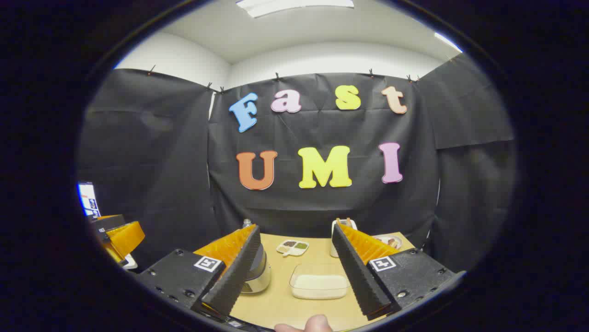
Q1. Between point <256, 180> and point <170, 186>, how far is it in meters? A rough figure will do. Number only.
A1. 0.73

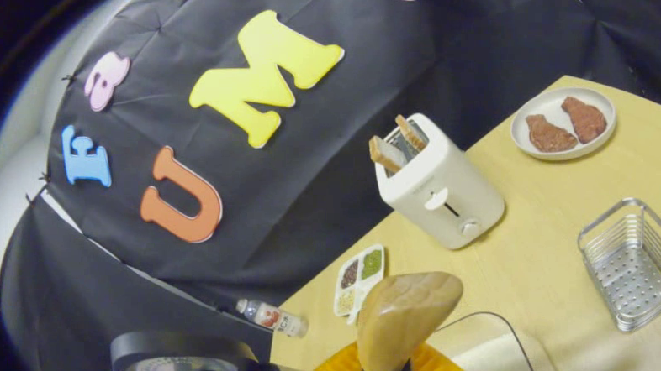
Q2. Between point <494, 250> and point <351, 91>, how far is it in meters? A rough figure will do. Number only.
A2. 0.52

